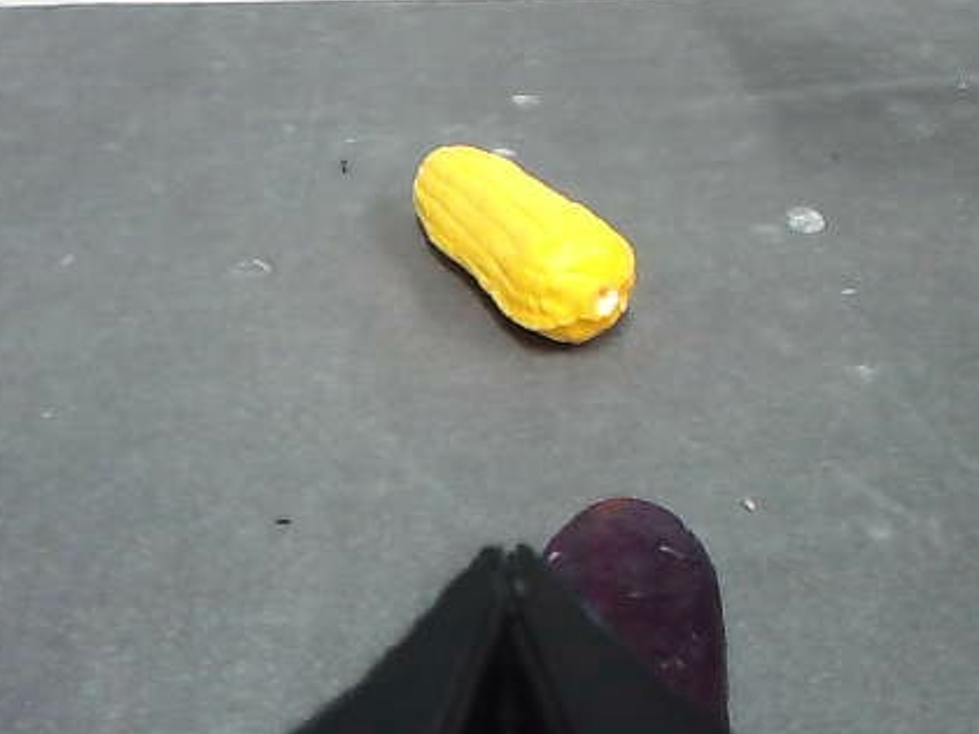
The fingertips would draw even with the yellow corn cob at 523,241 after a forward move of 25.1 cm.
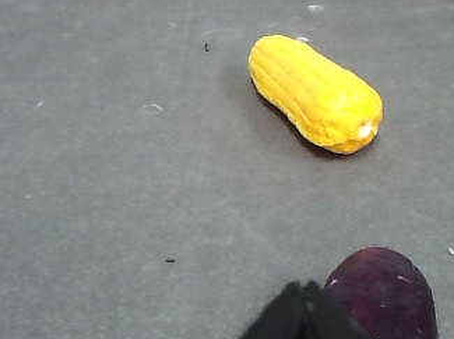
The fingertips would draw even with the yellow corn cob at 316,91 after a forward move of 25.0 cm.
